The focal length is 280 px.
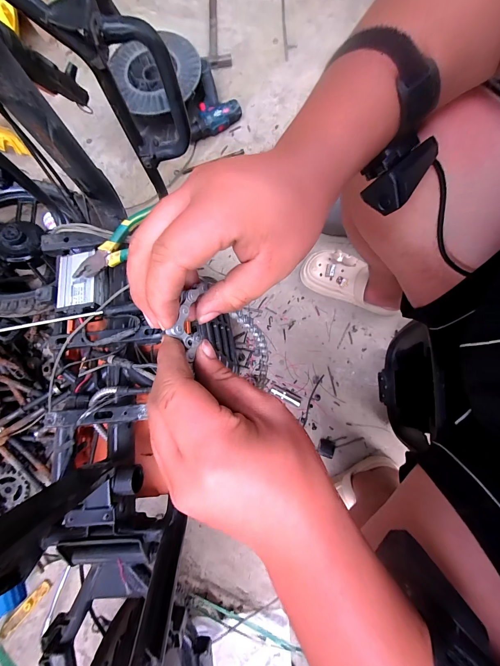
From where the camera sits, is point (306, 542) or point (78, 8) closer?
point (306, 542)

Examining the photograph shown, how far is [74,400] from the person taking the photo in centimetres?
43.7

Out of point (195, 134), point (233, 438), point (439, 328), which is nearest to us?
point (233, 438)

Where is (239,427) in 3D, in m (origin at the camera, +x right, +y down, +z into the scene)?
(-0.005, 0.046, 0.133)

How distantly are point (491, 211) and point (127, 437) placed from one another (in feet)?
1.773

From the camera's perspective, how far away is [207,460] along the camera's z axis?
0.120 meters

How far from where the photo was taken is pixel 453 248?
0.981 feet

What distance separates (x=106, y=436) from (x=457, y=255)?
21.59 inches

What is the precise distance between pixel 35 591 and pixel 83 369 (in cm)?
64.8

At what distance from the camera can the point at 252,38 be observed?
93.8cm

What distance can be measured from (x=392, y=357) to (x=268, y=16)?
1213 millimetres

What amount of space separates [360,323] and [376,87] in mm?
599

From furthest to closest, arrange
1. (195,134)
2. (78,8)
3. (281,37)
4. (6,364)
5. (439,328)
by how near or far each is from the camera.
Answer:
(281,37) > (195,134) > (6,364) > (439,328) > (78,8)

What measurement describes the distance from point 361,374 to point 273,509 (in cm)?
62.3

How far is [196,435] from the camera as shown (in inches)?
4.98

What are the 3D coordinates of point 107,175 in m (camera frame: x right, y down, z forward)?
(-0.421, -0.469, 0.819)

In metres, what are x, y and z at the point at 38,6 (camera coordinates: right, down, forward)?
(-0.187, -0.289, 0.244)

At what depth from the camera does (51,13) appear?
24.8cm

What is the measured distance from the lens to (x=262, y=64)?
91.1cm

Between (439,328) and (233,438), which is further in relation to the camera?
(439,328)

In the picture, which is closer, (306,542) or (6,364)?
(306,542)

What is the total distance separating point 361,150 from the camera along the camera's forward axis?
0.183m

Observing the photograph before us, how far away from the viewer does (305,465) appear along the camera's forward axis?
146mm
